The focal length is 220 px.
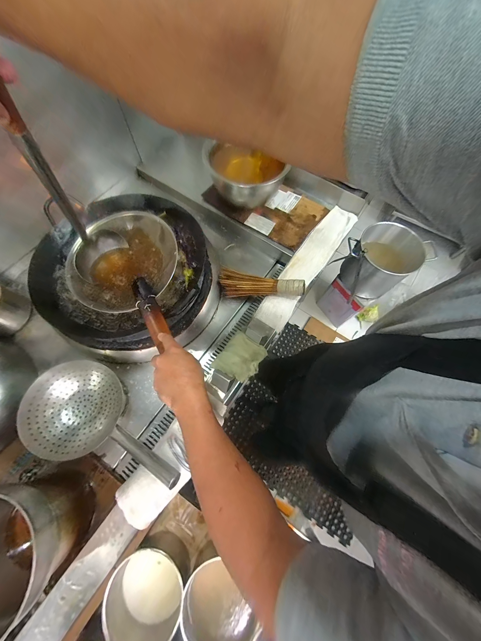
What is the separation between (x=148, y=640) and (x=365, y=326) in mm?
1576

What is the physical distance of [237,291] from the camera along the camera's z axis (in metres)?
0.715

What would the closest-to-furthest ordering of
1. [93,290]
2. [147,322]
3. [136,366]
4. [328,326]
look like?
[147,322] < [93,290] < [136,366] < [328,326]

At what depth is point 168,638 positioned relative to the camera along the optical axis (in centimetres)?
44.5

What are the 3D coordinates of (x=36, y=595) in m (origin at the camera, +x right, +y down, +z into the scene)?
(-0.357, 0.481, 0.390)

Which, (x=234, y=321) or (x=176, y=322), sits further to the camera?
(x=234, y=321)

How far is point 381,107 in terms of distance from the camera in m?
0.118

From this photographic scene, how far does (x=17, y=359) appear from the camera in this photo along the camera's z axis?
660 mm

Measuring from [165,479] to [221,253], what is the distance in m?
0.759

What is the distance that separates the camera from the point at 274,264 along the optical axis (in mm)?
851

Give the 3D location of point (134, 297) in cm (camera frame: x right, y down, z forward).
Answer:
(-26.8, -5.9, 56.4)

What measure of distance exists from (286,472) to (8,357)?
0.929 meters

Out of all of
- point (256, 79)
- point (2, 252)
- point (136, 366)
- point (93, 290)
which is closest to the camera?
point (256, 79)

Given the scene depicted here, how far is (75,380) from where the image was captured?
624mm

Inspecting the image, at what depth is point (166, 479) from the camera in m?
0.478

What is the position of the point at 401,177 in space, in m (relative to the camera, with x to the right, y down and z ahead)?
(0.098, -0.087, 0.137)

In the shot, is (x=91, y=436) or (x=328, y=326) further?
(x=328, y=326)

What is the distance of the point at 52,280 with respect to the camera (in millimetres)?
576

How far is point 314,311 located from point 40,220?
58.21 inches

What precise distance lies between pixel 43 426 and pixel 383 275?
4.346 ft

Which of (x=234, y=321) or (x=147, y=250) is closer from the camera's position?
(x=147, y=250)

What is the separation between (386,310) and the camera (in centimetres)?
145.8

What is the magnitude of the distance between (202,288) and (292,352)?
922mm
